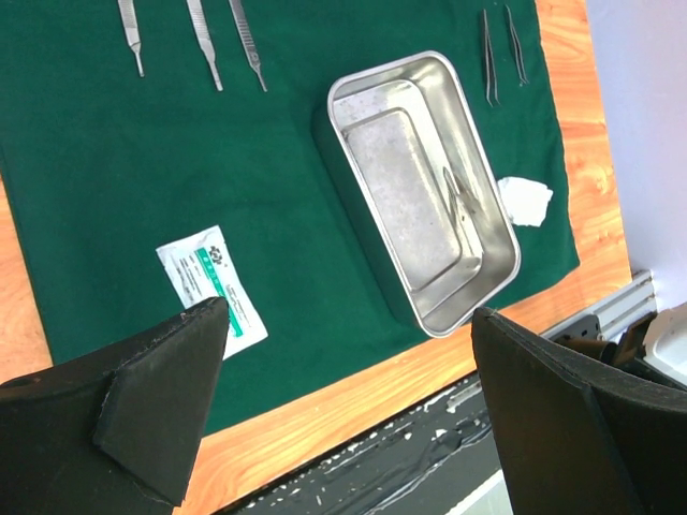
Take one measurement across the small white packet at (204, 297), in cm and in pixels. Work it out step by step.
Real span ≈ 4.3 cm
Edge pixels: (185, 307), (238, 280)
Span in the image = √((238 - 185)² + (307 - 280)²) = 59 px
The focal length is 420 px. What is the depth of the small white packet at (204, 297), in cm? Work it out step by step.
Depth = focal length × real span / span in the image = 420 × 4.3 / 59 = 30.6 cm
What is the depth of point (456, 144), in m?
0.433
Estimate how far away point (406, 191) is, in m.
0.419
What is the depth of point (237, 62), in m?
0.328
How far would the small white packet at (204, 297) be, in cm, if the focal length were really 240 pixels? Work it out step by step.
Depth = focal length × real span / span in the image = 240 × 4.3 / 59 = 17.5 cm
